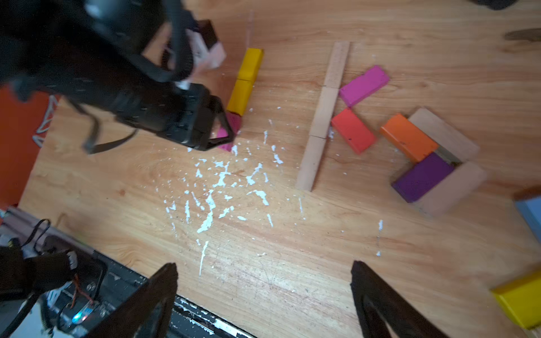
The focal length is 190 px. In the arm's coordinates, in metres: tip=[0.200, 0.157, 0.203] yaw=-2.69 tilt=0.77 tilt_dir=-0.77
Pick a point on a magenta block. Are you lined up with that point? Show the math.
Magenta block: pixel (372, 80)
Going straight down, the gripper lands at: (308, 237)
Gap right in the image: about 0.103 m
Gap up in the image: about 0.206 m
Image right, in the arm's axes = (cos(yaw), sin(yaw)) = (cos(-2.69), sin(-2.69)) = (-0.900, -0.436)
Image up, in the arm's axes = (-sin(yaw), cos(yaw)) = (0.436, -0.900)
Move = gap right * image right + gap up * image up = 0.103 * (-0.900, -0.436) + 0.206 * (0.436, -0.900) = (-0.003, -0.230) m
Goal = tip + move = (0.200, 0.157) + (-0.003, -0.230) = (0.197, -0.073) m
Length of the move = sqrt((-0.003)^2 + (-0.230)^2) = 0.230 m
Lined up (within 0.02 m)? 0.230 >= 0.02, so no
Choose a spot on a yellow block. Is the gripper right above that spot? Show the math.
Yellow block: pixel (241, 93)
Going straight down, the gripper lands at: (308, 237)
Gap right in the image: about -0.104 m
Gap up in the image: about 0.225 m
Image right, in the arm's axes = (cos(yaw), sin(yaw)) = (cos(-2.69), sin(-2.69)) = (-0.900, -0.436)
Image up, in the arm's axes = (-sin(yaw), cos(yaw)) = (0.436, -0.900)
Move = gap right * image right + gap up * image up = -0.104 * (-0.900, -0.436) + 0.225 * (0.436, -0.900) = (0.192, -0.157) m
Goal = tip + move = (0.200, 0.157) + (0.192, -0.157) = (0.392, 0.000) m
Length of the move = sqrt(0.192^2 + (-0.157)^2) = 0.248 m
Lined up (within 0.02 m)? 0.248 >= 0.02, so no
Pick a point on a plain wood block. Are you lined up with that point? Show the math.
Plain wood block: pixel (434, 127)
Going straight down, the gripper lands at: (308, 237)
Gap right in the image: about 0.166 m
Gap up in the image: about 0.131 m
Image right, in the arm's axes = (cos(yaw), sin(yaw)) = (cos(-2.69), sin(-2.69)) = (-0.900, -0.436)
Image up, in the arm's axes = (-sin(yaw), cos(yaw)) = (0.436, -0.900)
Move = gap right * image right + gap up * image up = 0.166 * (-0.900, -0.436) + 0.131 * (0.436, -0.900) = (-0.092, -0.190) m
Goal = tip + move = (0.200, 0.157) + (-0.092, -0.190) = (0.108, -0.033) m
Length of the move = sqrt((-0.092)^2 + (-0.190)^2) = 0.211 m
Lined up (within 0.02 m)? 0.211 >= 0.02, so no
